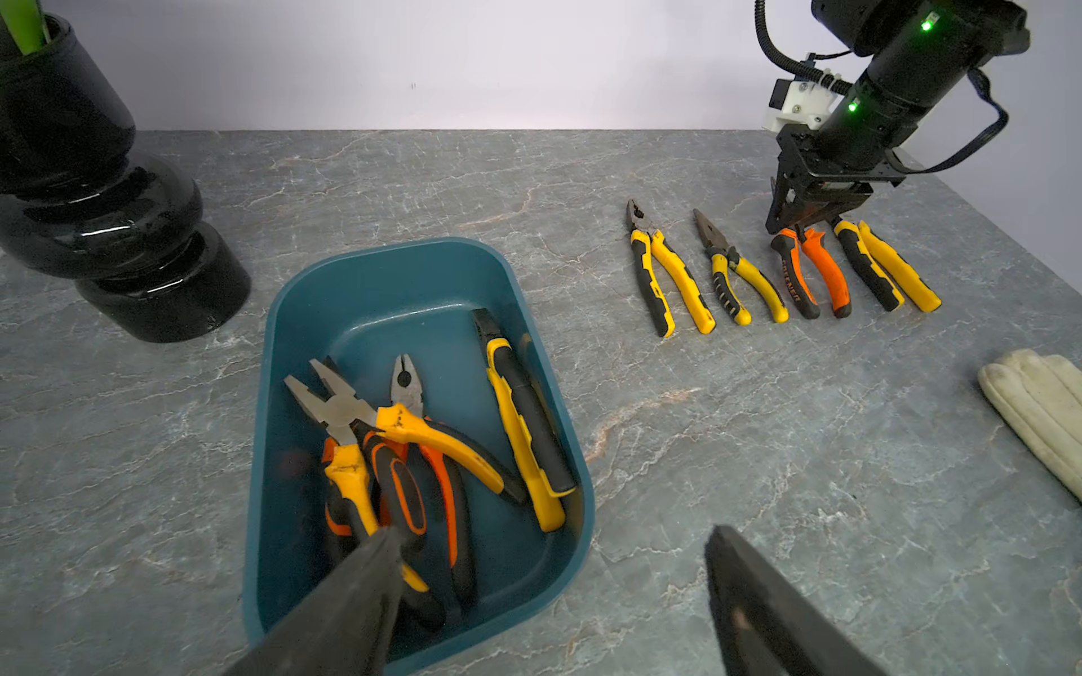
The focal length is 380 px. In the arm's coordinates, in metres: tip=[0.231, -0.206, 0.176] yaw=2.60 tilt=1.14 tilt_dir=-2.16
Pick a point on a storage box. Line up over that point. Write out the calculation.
Storage box: pixel (409, 263)
Where the gripper would land: (517, 606)
Offset right in the picture ≈ -0.097 m
Offset up in the picture ≈ 0.209 m
Picture right, in the arm's axes = (cos(yaw), sin(yaw)) = (cos(2.60), sin(2.60)) = (-0.857, 0.516)
Picture up, in the arm's axes = (-sin(yaw), cos(yaw)) = (-0.516, -0.857)
Move = offset right · picture right + offset up · picture up = -0.097 · (-0.857, 0.516) + 0.209 · (-0.516, -0.857) = (-0.025, -0.229) m
Goal = tip + move = (0.231, -0.206) + (-0.025, -0.229) = (0.206, -0.435) m
Distance to move = √((-0.025)² + (-0.229)²) = 0.230 m
Lined up before moving (within 0.02 m)? 0.230 ≥ 0.02, so no
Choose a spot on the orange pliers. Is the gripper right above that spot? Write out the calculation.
Orange pliers: pixel (832, 275)
Where the gripper would land: (517, 606)
Offset right in the picture ≈ 0.309 m
Offset up in the picture ≈ 0.262 m
Picture right, in the arm's axes = (cos(yaw), sin(yaw)) = (cos(2.60), sin(2.60)) = (-0.857, 0.516)
Picture up, in the arm's axes = (-sin(yaw), cos(yaw)) = (-0.516, -0.857)
Move = offset right · picture right + offset up · picture up = 0.309 · (-0.857, 0.516) + 0.262 · (-0.516, -0.857) = (-0.400, -0.065) m
Goal = tip + move = (0.231, -0.206) + (-0.400, -0.065) = (-0.169, -0.271) m
Distance to move = √((-0.400)² + (-0.065)²) = 0.405 m
Lined up (within 0.02 m)? 0.405 ≥ 0.02, so no
